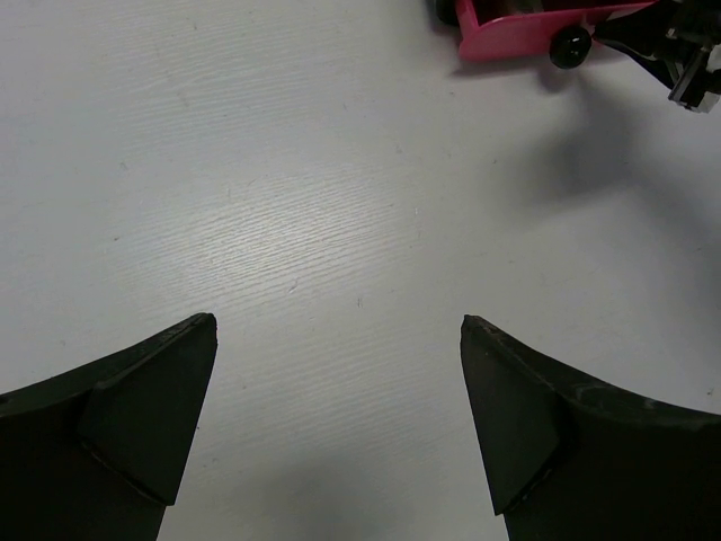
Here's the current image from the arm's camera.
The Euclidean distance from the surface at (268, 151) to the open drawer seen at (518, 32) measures 21 centimeters.
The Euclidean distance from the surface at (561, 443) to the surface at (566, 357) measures 30 centimeters.
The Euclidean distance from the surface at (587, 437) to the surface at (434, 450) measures 27 centimeters.
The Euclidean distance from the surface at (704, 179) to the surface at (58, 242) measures 53 centimeters.
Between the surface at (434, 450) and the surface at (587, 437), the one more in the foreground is the surface at (587, 437).
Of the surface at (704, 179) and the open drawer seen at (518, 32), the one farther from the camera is the surface at (704, 179).
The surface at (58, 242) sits 29 centimeters from the camera.
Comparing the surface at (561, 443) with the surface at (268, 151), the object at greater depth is the surface at (268, 151).
